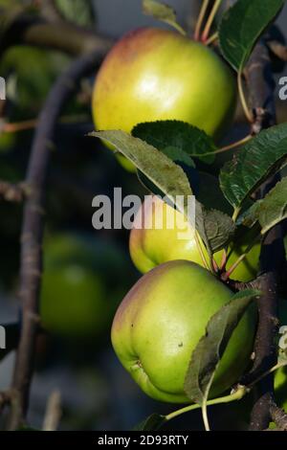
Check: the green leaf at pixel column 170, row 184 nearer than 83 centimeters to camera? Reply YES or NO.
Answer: YES.
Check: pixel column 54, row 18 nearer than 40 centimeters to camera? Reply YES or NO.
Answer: NO.
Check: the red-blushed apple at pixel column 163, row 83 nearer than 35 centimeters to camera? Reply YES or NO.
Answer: NO.
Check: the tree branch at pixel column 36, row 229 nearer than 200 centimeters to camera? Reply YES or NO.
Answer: YES.
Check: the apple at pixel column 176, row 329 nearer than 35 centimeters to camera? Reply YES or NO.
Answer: NO.
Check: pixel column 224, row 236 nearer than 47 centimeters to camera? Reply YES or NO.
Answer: NO.
